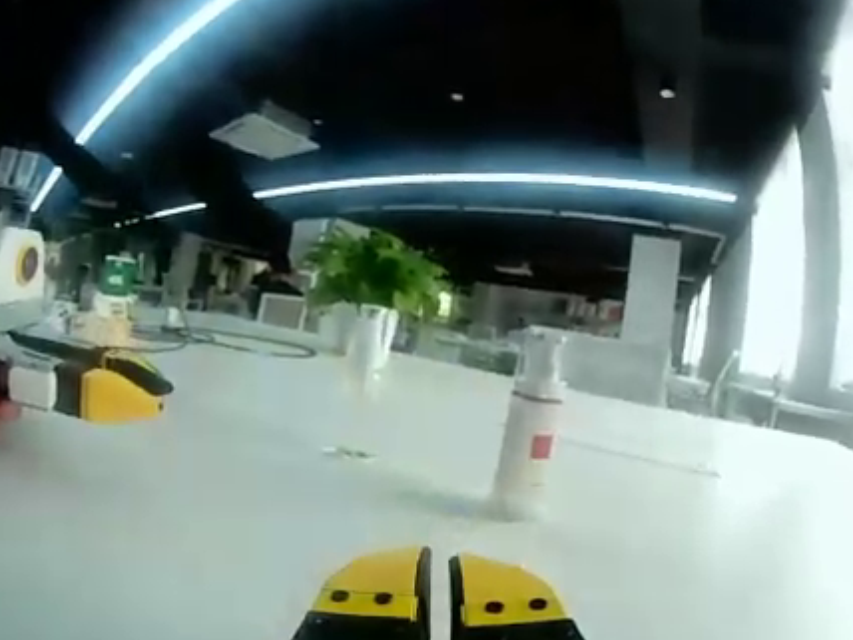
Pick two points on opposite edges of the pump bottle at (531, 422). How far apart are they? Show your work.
Actual size ~ 3.1 cm
Edge pixels: (507, 417), (556, 427)
Apparent size = sqrt((556 - 507)**2 + (427 - 417)**2) = 50 px
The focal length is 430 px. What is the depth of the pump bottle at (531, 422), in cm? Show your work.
Depth = focal length * actual size / apparent size = 430 * 3.1 / 50 = 26.7 cm
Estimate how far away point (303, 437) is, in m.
0.345
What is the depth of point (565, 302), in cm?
519.0
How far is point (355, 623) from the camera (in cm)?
7.0
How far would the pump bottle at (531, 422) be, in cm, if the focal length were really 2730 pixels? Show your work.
Depth = focal length * actual size / apparent size = 2730 * 3.1 / 50 = 169.3 cm
